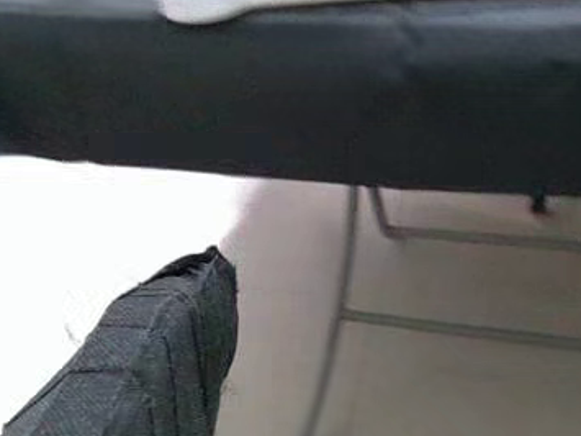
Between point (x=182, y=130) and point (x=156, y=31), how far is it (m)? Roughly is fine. 0.07 metres
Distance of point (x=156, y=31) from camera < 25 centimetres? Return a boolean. False
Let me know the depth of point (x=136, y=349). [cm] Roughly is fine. 8 centimetres
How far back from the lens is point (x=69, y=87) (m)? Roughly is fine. 0.50 metres
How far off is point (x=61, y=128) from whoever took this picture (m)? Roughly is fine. 0.52 metres
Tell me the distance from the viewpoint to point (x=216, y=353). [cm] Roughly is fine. 10 centimetres
